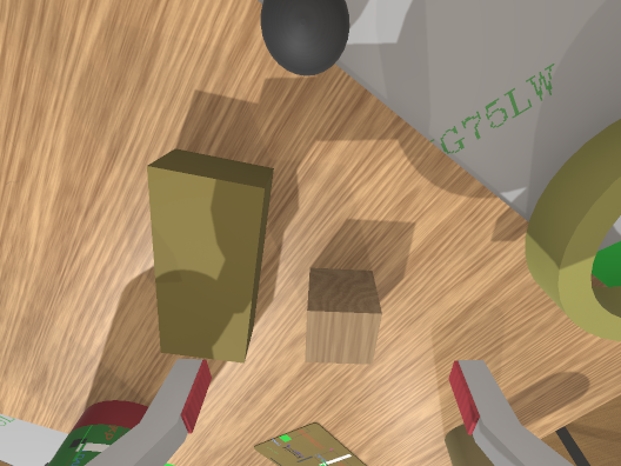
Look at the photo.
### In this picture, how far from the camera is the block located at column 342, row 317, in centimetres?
About 12.4 centimetres

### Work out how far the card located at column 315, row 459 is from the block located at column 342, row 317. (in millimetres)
About 168 millimetres

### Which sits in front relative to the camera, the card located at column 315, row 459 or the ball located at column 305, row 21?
The ball

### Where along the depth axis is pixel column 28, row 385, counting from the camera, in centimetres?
About 19.6 centimetres

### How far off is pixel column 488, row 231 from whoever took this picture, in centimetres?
About 13.6 centimetres

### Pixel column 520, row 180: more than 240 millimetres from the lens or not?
No

